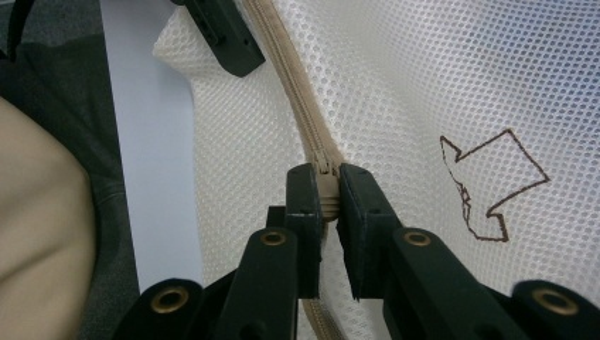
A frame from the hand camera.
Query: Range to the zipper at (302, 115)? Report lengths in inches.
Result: 4.5 inches.
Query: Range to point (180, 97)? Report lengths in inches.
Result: 7.4 inches.
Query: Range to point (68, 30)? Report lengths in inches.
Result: 12.4 inches.
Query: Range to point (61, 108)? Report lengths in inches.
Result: 10.5 inches.
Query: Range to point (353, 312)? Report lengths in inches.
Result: 3.6 inches.
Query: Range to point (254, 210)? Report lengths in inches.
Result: 5.0 inches.
